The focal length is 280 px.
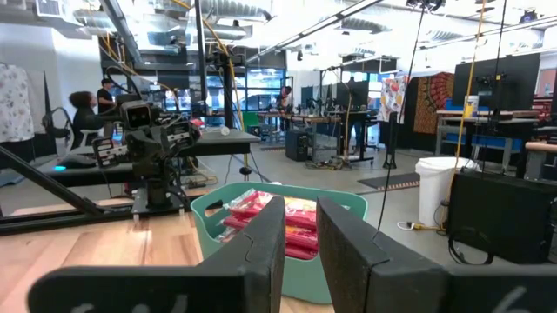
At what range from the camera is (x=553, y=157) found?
6.861 ft

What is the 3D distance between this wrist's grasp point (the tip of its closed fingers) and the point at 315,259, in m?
0.28

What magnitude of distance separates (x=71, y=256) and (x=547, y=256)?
245.2cm

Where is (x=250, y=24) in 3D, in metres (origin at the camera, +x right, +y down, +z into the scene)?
(-0.485, -2.414, 5.068)

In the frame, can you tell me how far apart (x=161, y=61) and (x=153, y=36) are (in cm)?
41.3

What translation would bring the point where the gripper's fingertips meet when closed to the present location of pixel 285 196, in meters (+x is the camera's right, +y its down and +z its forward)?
(0.005, 0.055, 0.441)

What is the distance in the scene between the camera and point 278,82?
17.366ft

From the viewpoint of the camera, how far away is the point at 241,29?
16.597 feet

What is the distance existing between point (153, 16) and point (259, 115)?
241.2cm

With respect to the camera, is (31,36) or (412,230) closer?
(412,230)

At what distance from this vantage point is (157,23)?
476.3cm

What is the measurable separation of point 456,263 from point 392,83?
3195mm

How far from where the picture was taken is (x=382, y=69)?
5217mm

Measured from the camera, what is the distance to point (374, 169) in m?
4.11

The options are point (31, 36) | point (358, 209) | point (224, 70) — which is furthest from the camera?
point (31, 36)

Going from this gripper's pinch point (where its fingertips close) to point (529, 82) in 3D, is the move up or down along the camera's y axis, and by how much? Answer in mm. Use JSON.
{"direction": "up", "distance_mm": 618}

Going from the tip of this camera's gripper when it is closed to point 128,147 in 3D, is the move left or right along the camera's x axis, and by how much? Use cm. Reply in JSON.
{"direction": "left", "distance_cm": 29.2}

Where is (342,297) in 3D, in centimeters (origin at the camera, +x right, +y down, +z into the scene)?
(1.9, 4.1, 8.1)

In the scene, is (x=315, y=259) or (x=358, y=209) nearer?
(x=315, y=259)

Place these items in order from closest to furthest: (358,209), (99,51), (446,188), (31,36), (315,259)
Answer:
(315,259) < (358,209) < (446,188) < (31,36) < (99,51)

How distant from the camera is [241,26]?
510.7 cm

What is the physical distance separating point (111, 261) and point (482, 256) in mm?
2221

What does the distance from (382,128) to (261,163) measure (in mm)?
2057

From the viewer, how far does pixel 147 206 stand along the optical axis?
0.71m

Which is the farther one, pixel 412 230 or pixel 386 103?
pixel 386 103

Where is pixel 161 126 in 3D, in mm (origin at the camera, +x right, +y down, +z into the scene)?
(-233, -64, 565)

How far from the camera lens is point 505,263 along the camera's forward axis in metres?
1.77
